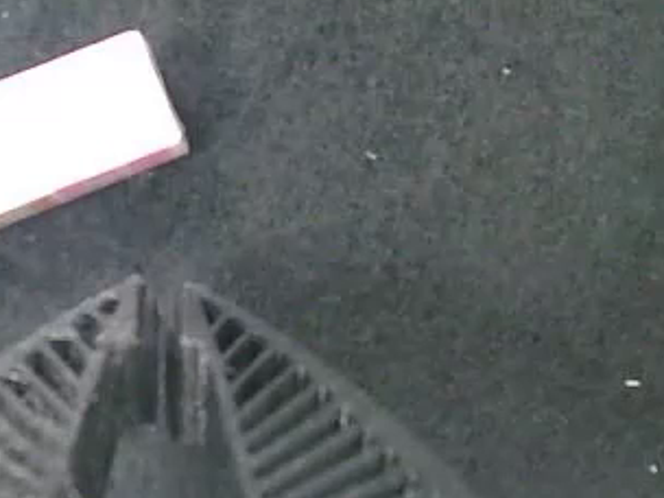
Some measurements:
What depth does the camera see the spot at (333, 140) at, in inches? approximately 7in
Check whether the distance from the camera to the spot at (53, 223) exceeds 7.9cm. yep
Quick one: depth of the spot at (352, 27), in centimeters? approximately 17cm
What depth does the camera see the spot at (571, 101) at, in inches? approximately 7in
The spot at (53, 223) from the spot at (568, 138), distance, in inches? approximately 4in
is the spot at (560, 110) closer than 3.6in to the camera nope
